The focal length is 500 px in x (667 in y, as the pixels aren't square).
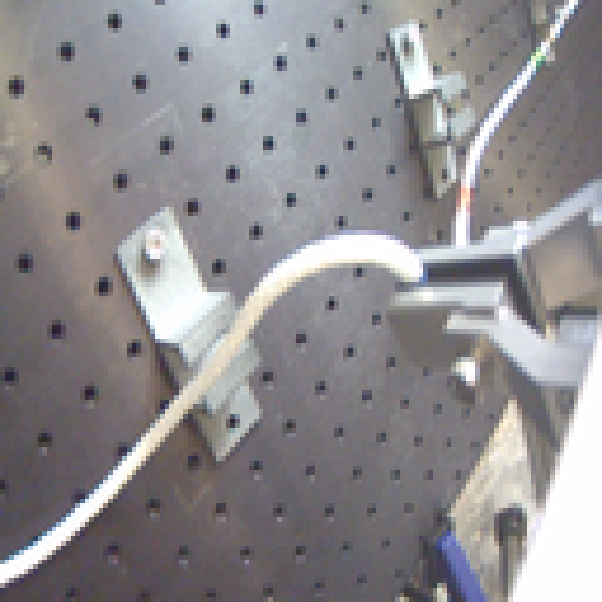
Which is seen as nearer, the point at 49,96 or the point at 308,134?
the point at 49,96

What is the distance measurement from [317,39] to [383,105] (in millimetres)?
55

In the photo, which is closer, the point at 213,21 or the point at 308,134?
the point at 213,21

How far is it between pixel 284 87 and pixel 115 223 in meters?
0.105

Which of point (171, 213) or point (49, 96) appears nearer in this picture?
point (49, 96)

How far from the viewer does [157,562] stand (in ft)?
0.692

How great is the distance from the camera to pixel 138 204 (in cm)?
20.5

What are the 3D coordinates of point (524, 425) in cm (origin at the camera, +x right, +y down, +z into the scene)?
(23.8, 9.9, 49.6)

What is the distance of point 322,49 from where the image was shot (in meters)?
0.264

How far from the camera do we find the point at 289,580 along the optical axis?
0.840 ft

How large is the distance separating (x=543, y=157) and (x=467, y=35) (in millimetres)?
133

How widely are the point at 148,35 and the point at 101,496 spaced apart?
151mm

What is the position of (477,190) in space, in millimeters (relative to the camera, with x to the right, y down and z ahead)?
(129, -65, 354)

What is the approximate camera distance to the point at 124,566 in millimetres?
201

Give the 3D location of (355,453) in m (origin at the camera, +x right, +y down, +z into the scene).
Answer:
(0.029, 0.065, 0.282)

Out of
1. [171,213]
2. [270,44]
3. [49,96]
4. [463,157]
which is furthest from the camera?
[463,157]

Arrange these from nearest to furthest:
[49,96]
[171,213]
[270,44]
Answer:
[49,96], [171,213], [270,44]

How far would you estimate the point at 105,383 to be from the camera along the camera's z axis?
7.77 inches

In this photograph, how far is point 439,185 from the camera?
0.319 m

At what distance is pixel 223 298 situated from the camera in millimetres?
201

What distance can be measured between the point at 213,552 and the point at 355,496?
9.2 centimetres

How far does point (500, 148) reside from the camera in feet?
1.230

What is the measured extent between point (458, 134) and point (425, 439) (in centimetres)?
15.2
